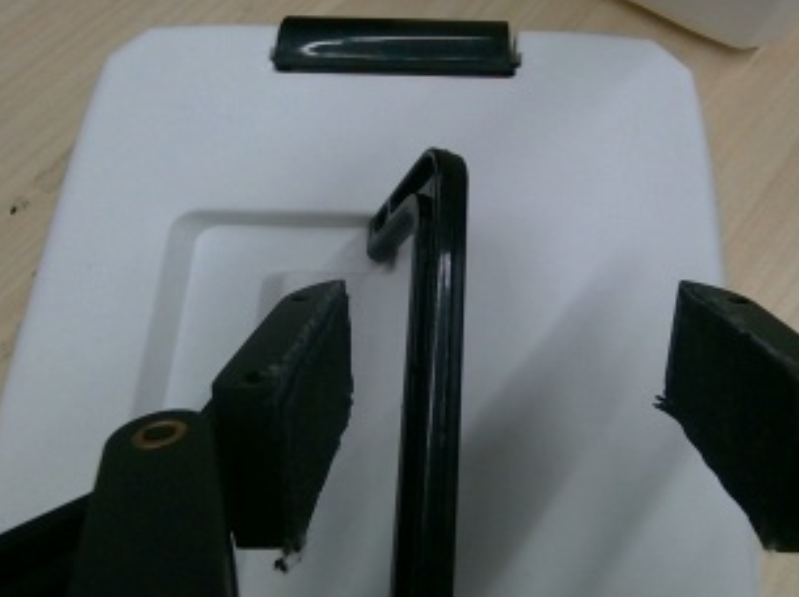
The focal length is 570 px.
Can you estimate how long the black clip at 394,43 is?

~6.8 centimetres

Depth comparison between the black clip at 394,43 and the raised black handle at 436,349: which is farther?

the black clip

